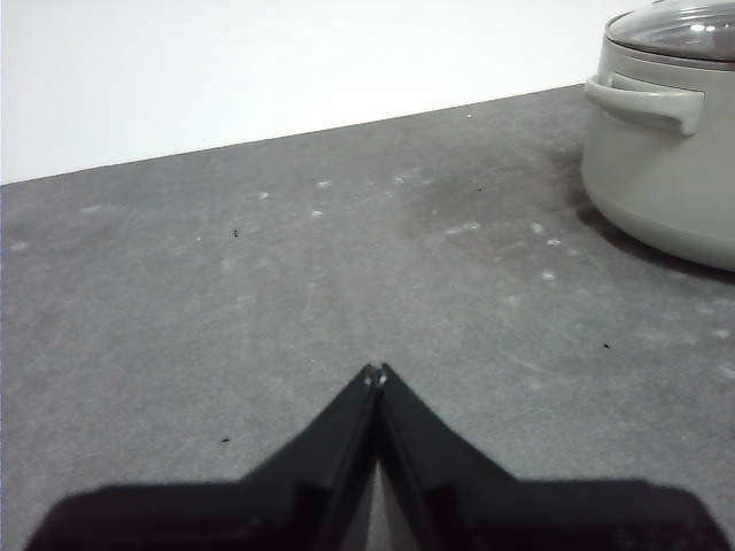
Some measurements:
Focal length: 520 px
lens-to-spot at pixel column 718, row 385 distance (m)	0.270
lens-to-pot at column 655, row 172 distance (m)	0.329
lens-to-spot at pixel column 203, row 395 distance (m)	0.304
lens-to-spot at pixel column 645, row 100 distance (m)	0.293
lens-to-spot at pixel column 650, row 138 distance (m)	0.321
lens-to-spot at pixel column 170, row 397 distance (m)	0.305
